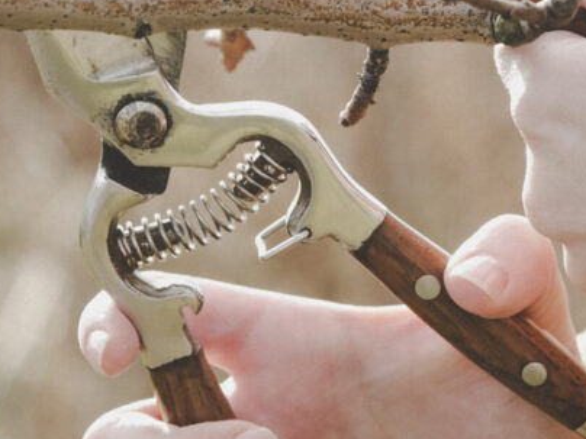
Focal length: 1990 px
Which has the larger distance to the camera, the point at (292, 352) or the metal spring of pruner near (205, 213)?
The point at (292, 352)
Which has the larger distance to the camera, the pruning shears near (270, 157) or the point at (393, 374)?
The point at (393, 374)
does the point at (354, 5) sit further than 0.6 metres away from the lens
No
